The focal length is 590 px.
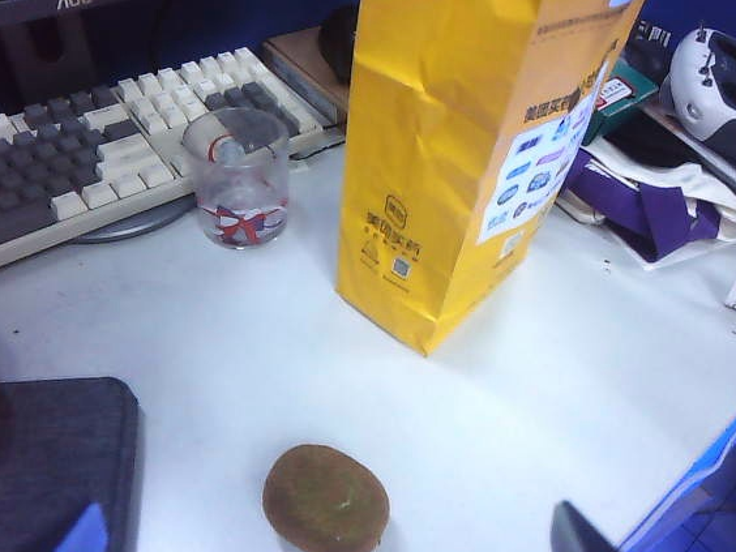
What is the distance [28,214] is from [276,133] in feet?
0.64

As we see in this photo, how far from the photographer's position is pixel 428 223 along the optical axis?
35.5 centimetres

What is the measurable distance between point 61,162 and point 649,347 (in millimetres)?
487

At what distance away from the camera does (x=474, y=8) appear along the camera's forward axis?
26.1 cm

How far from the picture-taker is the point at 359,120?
0.35m

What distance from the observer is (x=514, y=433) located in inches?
15.77

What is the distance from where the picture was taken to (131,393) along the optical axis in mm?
382

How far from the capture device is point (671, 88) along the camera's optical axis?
2.047ft

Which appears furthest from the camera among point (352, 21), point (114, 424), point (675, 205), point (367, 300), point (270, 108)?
point (352, 21)

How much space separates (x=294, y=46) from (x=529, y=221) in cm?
41.3

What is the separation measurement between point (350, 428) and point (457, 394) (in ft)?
0.27

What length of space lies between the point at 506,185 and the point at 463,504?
0.20 meters

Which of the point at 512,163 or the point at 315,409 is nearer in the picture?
the point at 512,163

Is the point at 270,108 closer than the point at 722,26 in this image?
Yes

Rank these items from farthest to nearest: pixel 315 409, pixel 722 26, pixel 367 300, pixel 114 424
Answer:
1. pixel 722 26
2. pixel 367 300
3. pixel 315 409
4. pixel 114 424

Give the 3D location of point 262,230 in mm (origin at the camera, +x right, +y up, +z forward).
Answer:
(-86, 37, 485)

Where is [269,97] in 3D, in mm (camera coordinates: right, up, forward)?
(-94, 171, 567)

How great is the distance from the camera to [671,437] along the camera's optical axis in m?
0.41

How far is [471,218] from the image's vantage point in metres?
0.33

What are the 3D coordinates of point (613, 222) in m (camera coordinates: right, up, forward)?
(0.235, 0.051, 0.562)

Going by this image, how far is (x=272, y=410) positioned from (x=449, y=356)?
0.14m

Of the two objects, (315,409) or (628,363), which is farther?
(628,363)

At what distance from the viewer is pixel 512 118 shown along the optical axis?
0.28 metres
